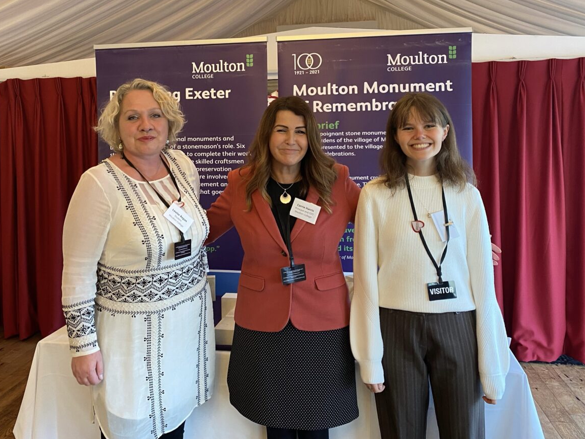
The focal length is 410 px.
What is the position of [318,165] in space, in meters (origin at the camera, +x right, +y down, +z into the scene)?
(0.09, -0.19, 1.44)

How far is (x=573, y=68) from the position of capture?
3110mm

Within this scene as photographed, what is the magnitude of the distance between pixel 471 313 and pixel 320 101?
5.92ft

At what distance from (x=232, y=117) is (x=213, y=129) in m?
0.15

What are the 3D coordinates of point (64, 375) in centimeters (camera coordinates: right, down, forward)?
(-94, 64, 167)

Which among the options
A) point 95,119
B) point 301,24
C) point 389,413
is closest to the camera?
point 389,413

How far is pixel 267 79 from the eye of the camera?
8.98ft

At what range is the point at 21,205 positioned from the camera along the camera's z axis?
3.76 meters

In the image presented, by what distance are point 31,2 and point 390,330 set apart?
10.1ft

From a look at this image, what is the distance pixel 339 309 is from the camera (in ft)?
4.62

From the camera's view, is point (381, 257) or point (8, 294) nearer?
point (381, 257)

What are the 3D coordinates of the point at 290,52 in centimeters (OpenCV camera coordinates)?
(-1, -110, 266)

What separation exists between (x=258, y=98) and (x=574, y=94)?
2.46m

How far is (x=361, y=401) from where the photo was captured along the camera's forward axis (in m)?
1.55

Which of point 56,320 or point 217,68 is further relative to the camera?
point 56,320

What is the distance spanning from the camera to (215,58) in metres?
2.74

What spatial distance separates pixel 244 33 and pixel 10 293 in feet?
11.8

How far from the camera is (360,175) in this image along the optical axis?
275 centimetres

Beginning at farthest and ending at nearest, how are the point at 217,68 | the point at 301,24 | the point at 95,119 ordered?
the point at 301,24
the point at 95,119
the point at 217,68

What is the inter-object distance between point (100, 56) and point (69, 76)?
3.63 ft

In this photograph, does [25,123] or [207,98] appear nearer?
[207,98]

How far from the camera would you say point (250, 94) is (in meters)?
2.75

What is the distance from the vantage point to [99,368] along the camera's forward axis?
4.25 feet
